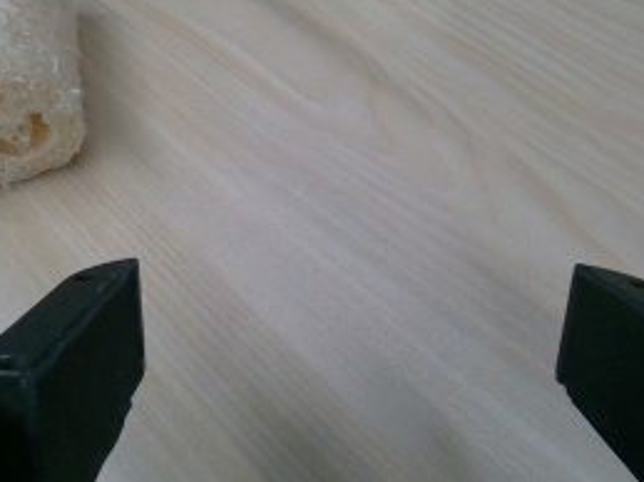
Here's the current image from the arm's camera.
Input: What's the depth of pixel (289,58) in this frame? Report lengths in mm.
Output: 194
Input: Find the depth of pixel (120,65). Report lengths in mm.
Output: 190
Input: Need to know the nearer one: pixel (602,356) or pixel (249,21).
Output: pixel (602,356)
